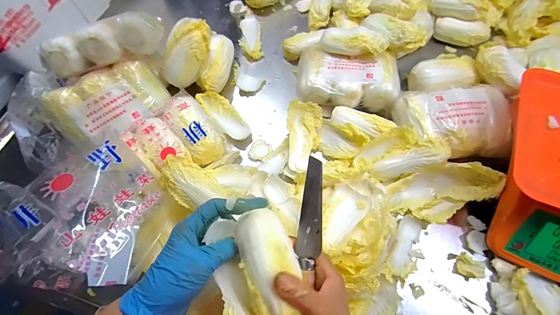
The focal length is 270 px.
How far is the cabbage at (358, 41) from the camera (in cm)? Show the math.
Edges: (319, 44), (388, 40)
Actual size ~ 13.1 cm
Apparent size = sqrt((388 - 319)**2 + (44 - 40)**2) = 69 px
Distance from the camera = focal length * actual size / apparent size = 270 * 13.1 / 69 = 51.3 cm
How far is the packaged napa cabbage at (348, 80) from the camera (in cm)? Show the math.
Edges: (296, 77), (400, 82)
Actual size ~ 20.5 cm
Apparent size = sqrt((400 - 296)**2 + (82 - 77)**2) = 104 px
Distance from the camera = focal length * actual size / apparent size = 270 * 20.5 / 104 = 53.2 cm
